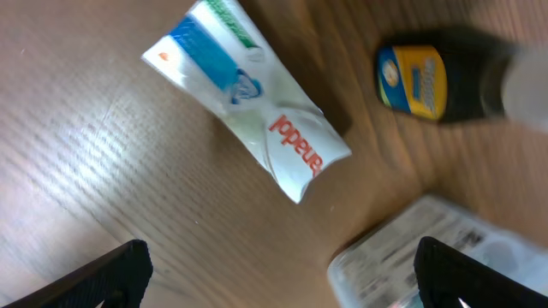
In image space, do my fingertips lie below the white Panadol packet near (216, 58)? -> yes
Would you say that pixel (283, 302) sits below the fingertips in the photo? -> yes
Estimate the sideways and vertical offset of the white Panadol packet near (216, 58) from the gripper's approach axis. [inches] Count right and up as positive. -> (-1.1, 2.2)
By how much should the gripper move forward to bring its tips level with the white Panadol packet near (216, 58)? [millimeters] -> 70
